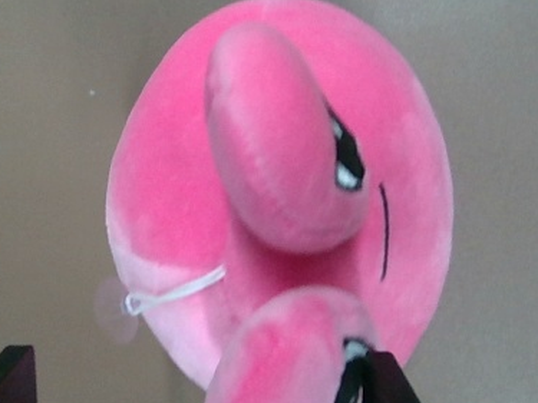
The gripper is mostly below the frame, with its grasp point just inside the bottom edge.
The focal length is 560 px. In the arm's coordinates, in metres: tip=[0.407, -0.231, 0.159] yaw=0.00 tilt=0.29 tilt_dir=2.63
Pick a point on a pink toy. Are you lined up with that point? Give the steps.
Pink toy: pixel (280, 190)
Spot straight below the gripper: (220, 365)
Gap right in the picture ≈ 0.032 m
Gap up in the picture ≈ 0.056 m
Picture right, in the arm's axes = (cos(yaw), sin(yaw)) = (cos(0.00), sin(0.00)) = (1.000, 0.000)
Picture up, in the arm's axes = (-sin(yaw), cos(yaw)) = (0.000, 1.000)
Move = gap right × picture right + gap up × picture up = 0.032 × (1.000, 0.000) + 0.056 × (0.000, 1.000) = (0.032, 0.056) m
Goal = tip + move = (0.407, -0.231) + (0.032, 0.056) = (0.439, -0.175) m
Length of the move = √(0.032² + 0.056²) = 0.064 m
Lined up (within 0.02 m)? 0.064 ≥ 0.02, so no
